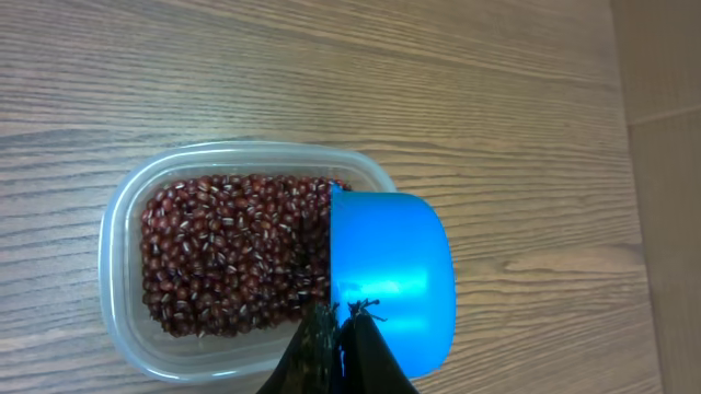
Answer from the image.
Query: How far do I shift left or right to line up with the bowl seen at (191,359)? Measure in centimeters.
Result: For the fingers to line up with the bowl seen at (191,359), the hand should shift 7.7 cm left.
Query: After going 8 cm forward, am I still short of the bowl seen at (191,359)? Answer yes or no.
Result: No
